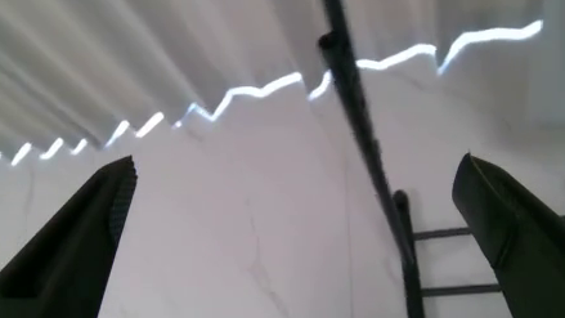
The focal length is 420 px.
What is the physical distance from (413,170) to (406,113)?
0.646 feet

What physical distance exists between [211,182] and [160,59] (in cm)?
43.3

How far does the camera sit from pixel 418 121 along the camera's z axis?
4.085ft

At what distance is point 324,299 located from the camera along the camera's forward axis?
1.05 m

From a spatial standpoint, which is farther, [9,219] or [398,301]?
[9,219]

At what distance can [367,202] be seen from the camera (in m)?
1.16

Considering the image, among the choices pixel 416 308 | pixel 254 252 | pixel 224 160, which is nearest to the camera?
pixel 416 308

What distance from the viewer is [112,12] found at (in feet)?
3.97

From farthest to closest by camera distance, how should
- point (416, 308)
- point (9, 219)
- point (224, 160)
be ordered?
point (9, 219) → point (224, 160) → point (416, 308)

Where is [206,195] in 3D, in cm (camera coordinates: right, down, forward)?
(-24.8, 11.9, 135.5)

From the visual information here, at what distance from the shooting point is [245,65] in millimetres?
1442

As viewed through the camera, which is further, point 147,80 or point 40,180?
point 40,180

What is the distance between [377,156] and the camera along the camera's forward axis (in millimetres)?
639

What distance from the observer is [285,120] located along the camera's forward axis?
55.38 inches

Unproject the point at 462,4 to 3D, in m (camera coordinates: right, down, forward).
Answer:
(0.507, -0.435, 1.228)

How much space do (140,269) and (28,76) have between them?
0.75 metres

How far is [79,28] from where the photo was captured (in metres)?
1.23

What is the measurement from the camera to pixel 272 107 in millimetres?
1453

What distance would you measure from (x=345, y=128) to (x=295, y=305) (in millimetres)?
555

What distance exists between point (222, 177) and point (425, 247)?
663 millimetres

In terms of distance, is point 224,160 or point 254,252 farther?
point 224,160

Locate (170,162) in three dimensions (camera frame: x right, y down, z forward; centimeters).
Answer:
(-40.0, 1.6, 147.9)

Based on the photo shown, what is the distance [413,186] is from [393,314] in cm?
34.8
